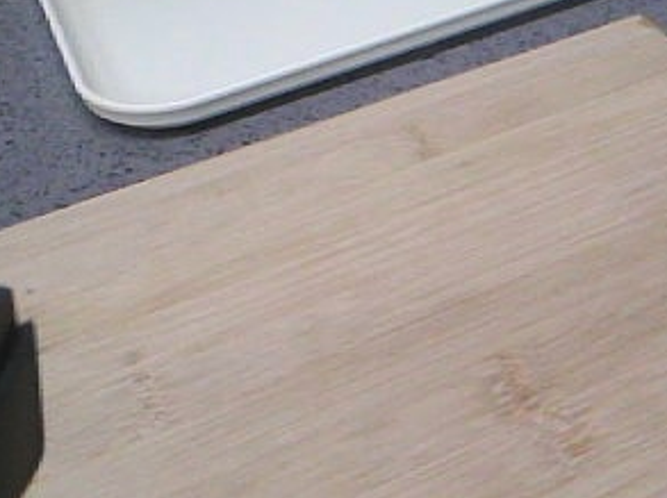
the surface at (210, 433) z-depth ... 26.9 cm
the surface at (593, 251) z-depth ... 29.5 cm
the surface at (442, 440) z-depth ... 25.8 cm
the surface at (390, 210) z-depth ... 31.6 cm
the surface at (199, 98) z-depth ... 37.0 cm
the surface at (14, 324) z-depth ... 10.1 cm
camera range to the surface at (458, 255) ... 30.0 cm
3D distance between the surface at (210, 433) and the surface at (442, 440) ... 5.4 cm
